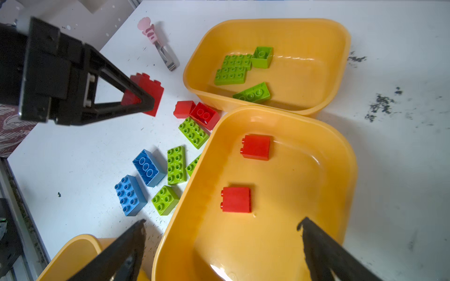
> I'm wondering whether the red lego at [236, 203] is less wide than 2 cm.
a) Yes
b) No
b
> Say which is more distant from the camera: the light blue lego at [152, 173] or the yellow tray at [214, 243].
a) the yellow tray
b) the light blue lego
b
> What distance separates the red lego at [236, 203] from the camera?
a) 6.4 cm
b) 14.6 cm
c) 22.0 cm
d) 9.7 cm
c
